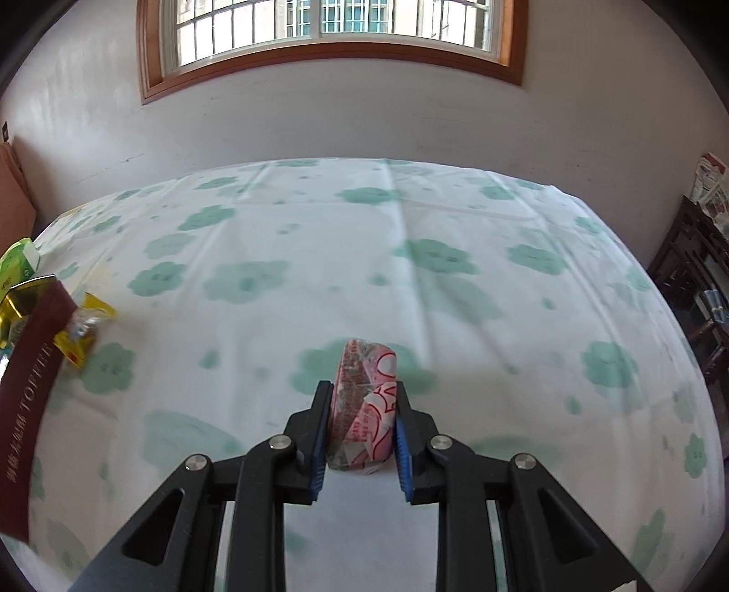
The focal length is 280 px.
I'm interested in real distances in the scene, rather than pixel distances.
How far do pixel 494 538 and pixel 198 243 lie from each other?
303 mm

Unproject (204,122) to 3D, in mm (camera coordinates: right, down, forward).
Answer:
(-625, -779, 808)

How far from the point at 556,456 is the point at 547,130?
4.075 feet

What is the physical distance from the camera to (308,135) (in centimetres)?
89.0

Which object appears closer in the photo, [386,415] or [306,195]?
[386,415]

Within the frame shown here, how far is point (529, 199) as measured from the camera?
1.063ft

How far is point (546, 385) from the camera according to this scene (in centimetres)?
13.8

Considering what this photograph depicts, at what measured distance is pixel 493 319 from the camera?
17.2cm

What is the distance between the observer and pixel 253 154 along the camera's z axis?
3.059 feet

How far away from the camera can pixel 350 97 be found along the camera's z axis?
77.8 cm

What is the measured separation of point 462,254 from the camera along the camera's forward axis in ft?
0.716

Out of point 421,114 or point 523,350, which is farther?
point 421,114

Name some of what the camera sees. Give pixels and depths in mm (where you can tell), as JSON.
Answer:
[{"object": "yellow-edged packet", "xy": [80, 330]}, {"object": "cloud-print tabletop", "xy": [456, 282], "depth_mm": 195}, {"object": "tin", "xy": [28, 400]}, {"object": "pink snack packet", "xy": [365, 405], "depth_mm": 93}]

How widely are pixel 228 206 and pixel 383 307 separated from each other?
0.222 m

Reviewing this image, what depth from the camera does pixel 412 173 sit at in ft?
1.127

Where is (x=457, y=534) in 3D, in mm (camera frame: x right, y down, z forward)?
(21, 46, 42)

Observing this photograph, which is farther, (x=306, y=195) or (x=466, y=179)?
(x=466, y=179)

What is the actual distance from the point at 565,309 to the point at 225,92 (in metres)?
1.215
